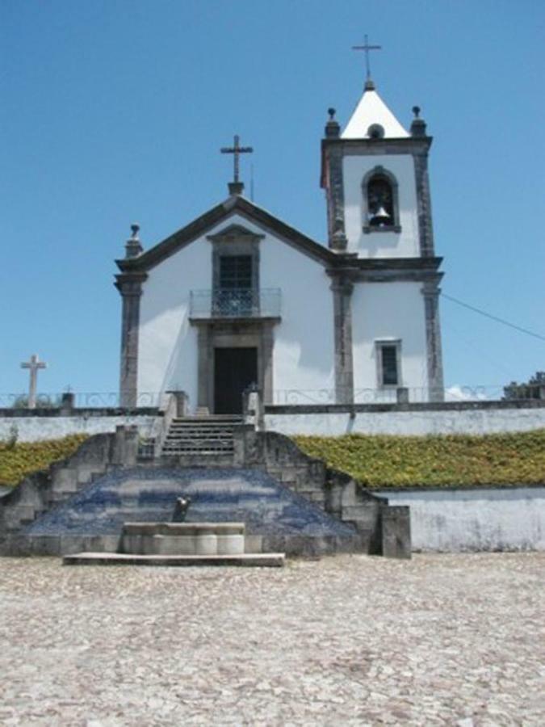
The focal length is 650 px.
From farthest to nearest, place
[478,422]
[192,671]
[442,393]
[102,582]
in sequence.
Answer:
[442,393]
[478,422]
[102,582]
[192,671]

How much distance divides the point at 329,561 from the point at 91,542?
4.15 m

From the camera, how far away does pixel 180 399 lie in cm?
1617

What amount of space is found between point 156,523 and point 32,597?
3600 millimetres

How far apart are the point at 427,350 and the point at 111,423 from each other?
919 centimetres

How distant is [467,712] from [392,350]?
618 inches

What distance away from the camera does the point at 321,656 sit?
4902mm

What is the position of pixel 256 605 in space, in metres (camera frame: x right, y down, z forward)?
(-0.17, 2.55, 6.85)

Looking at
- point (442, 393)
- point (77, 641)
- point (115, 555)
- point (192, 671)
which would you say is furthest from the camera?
point (442, 393)

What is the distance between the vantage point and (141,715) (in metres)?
3.75

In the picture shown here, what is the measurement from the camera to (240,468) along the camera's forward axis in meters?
12.2

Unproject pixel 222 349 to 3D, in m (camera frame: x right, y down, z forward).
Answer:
(-1.49, -0.42, 19.28)

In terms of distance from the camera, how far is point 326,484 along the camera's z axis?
1175 centimetres

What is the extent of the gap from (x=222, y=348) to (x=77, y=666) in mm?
14809

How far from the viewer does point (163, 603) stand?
7.00 m

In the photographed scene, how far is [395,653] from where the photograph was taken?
4.98 metres

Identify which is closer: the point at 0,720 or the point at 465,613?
the point at 0,720

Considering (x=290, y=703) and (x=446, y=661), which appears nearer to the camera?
(x=290, y=703)

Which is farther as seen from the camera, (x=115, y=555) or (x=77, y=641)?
(x=115, y=555)

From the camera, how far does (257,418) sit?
49.7 feet

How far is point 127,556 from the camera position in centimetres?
1019

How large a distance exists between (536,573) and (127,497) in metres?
7.02

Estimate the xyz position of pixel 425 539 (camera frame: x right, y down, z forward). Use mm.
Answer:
(3033, 3491, 12898)
